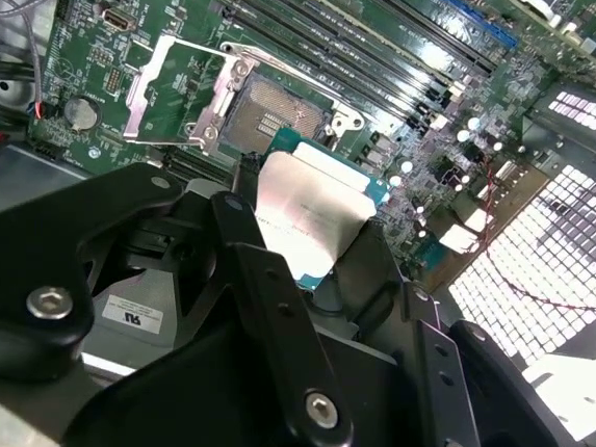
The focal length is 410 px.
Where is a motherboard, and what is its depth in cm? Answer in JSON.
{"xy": [415, 82], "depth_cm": 25.7}
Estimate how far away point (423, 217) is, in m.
0.311
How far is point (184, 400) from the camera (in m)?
0.063
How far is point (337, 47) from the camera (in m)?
0.245
